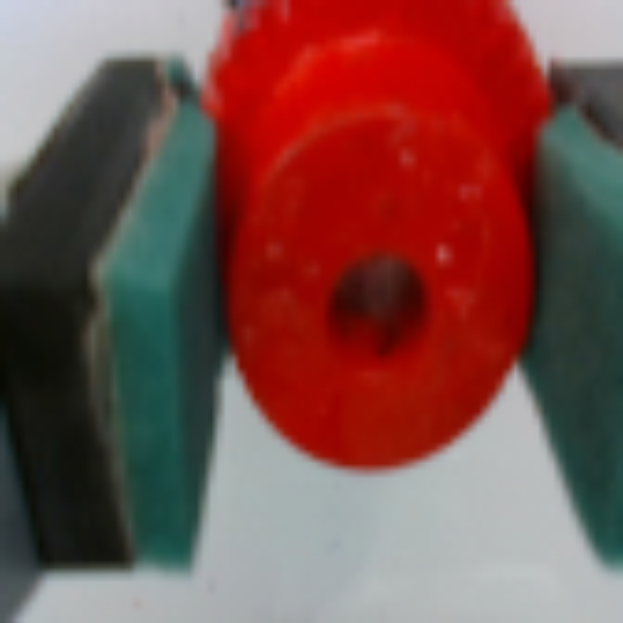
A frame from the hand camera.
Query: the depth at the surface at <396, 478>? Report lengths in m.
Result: Looks like 0.290 metres.
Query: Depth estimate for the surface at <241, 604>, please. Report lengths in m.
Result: 0.305 metres.
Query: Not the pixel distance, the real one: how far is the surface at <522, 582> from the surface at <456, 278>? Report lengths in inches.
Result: Just about 12.7 inches.
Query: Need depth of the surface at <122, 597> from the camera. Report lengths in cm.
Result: It's roughly 29.1 centimetres from the lens.
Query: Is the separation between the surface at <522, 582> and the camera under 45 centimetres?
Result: Yes.
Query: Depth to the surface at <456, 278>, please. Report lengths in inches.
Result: I'd say 3.5 inches.
